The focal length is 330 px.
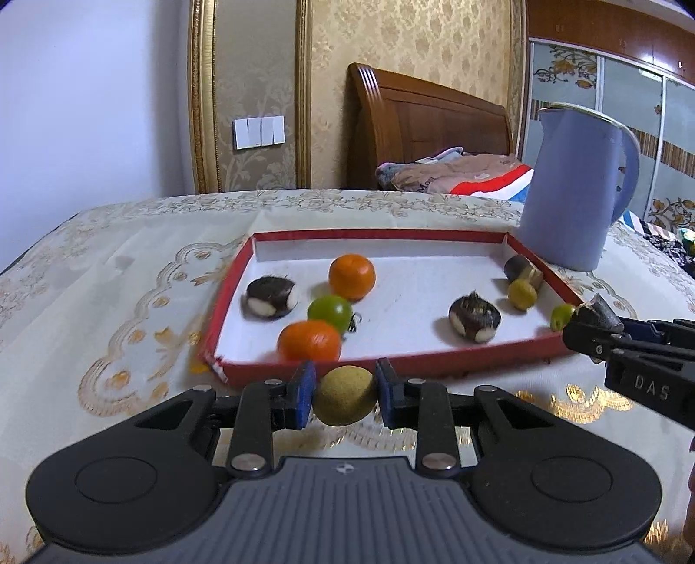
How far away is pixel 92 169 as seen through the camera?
0.609 meters

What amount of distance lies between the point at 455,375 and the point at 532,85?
12.177 feet

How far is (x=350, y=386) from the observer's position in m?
0.127

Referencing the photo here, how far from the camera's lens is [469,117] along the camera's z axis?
1623 mm

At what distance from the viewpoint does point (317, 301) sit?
0.246 meters

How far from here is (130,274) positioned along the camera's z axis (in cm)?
32.3

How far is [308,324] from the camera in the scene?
213mm

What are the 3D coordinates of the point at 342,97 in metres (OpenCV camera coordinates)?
(-0.008, -0.712, 1.064)

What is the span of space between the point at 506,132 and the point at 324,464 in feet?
8.910

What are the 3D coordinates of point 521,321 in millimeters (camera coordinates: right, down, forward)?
(168, 31, 275)

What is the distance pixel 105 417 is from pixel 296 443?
138 millimetres

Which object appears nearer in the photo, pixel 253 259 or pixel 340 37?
pixel 253 259

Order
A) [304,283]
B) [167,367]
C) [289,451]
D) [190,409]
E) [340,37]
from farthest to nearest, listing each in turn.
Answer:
[340,37], [304,283], [167,367], [289,451], [190,409]

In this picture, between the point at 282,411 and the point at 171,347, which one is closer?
the point at 282,411

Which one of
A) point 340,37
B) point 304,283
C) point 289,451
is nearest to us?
point 289,451

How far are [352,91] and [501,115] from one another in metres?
1.617

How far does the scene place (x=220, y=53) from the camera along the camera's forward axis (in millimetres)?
656

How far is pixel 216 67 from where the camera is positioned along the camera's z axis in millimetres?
670

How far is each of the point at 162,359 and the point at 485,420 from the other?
0.231 metres

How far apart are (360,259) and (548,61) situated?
3.683 metres

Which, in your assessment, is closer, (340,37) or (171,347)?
(171,347)

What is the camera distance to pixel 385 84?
1.103 metres

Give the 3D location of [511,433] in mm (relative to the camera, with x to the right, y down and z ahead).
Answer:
(41, 35, 66)
